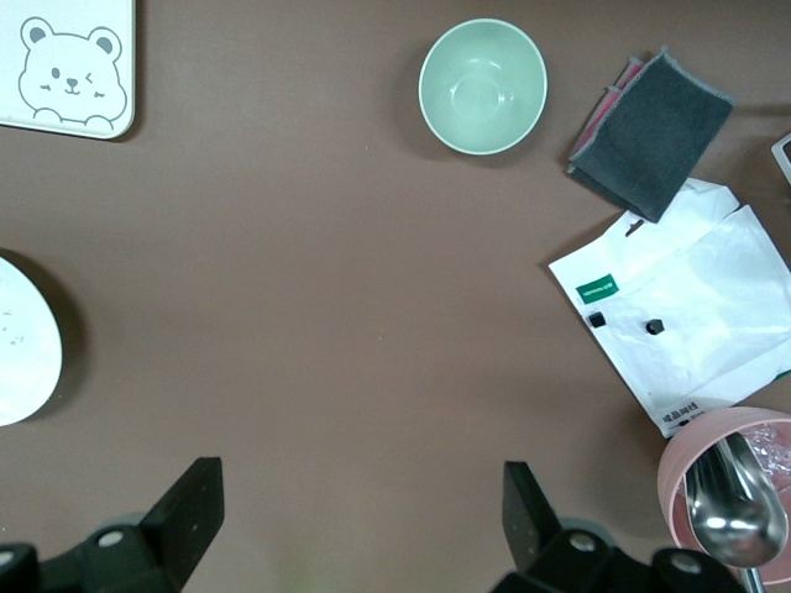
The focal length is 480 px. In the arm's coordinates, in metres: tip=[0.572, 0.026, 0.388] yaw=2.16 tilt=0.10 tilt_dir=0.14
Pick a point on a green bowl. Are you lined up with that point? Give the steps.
Green bowl: at (482, 89)
Spot straight below the gripper: (400, 281)
Offset right in the picture ≈ 0.085 m
Offset up in the picture ≈ 0.202 m
Picture right, in the arm's axes = (cos(yaw), sin(yaw)) = (cos(2.16), sin(2.16)) = (-0.556, 0.831)
Picture up, in the arm's axes = (-sin(yaw), cos(yaw)) = (-0.831, -0.556)
Move = offset right × picture right + offset up × picture up = 0.085 × (-0.556, 0.831) + 0.202 × (-0.831, -0.556) = (-0.215, -0.042) m
New position = tip + move = (0.572, 0.026) + (-0.215, -0.042) = (0.357, -0.016) m
Distance to move = √((-0.215)² + (-0.042)²) = 0.219 m
Lined up (within 0.02 m)? 0.219 ≥ 0.02, so no
